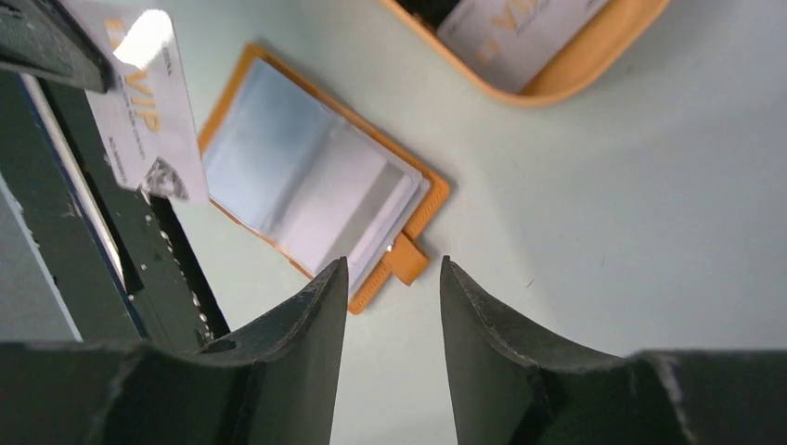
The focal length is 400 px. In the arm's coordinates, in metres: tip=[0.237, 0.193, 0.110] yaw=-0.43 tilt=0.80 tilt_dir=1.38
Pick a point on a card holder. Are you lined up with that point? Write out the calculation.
Card holder: at (316, 181)
Spot straight below the gripper: (431, 232)
Offset right in the picture ~ -0.070 m
Offset up in the picture ~ 0.031 m
Picture right, in the arm's axes = (cos(yaw), sin(yaw)) = (cos(-0.43), sin(-0.43)) = (0.909, -0.417)
Picture up, in the arm's axes = (-sin(yaw), cos(yaw)) = (0.417, 0.909)
Move = offset right * picture right + offset up * picture up = -0.070 * (0.909, -0.417) + 0.031 * (0.417, 0.909) = (-0.051, 0.057) m
Target = tip + move = (0.237, 0.193) + (-0.051, 0.057) = (0.186, 0.250) m
Length of the move = sqrt((-0.051)**2 + 0.057**2) = 0.076 m
Lined up (within 0.02 m)? 0.076 >= 0.02, so no
